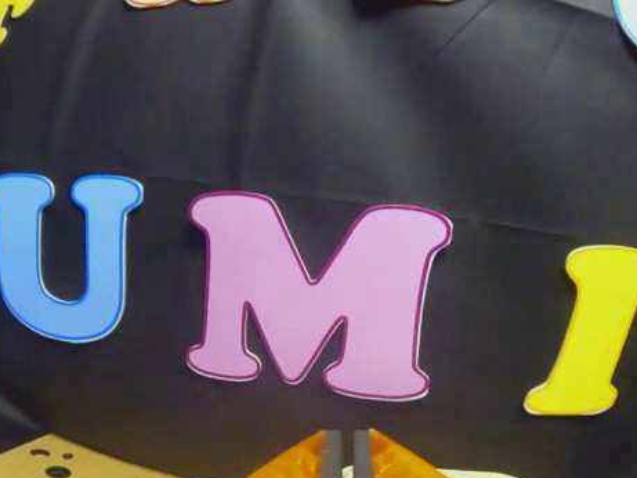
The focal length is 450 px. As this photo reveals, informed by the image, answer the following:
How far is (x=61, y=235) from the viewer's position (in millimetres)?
588

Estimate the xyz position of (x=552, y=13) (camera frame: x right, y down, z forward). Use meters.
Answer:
(0.329, -0.373, 0.494)

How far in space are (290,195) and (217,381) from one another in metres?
0.325

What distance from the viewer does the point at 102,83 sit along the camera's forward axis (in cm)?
56.0

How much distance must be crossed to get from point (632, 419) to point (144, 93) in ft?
3.097

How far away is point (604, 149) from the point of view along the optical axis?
19.46 inches

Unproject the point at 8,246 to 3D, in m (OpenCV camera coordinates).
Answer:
(-0.502, 0.011, 0.588)

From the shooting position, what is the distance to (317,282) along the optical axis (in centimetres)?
55.8

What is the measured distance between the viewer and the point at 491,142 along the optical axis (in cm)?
51.6

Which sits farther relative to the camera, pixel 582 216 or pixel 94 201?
pixel 94 201

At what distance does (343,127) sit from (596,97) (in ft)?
1.170

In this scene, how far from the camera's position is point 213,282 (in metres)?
0.577

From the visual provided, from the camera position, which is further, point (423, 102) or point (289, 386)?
point (289, 386)

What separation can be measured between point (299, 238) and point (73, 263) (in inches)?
13.72

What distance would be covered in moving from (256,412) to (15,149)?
599mm

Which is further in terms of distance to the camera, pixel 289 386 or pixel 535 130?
pixel 289 386

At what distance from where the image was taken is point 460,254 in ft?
1.741

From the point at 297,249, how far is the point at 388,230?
117 millimetres

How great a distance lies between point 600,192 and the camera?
1.634ft

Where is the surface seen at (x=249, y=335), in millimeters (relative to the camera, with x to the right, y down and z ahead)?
(-95, 147, 585)

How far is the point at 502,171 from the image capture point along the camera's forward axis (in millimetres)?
516
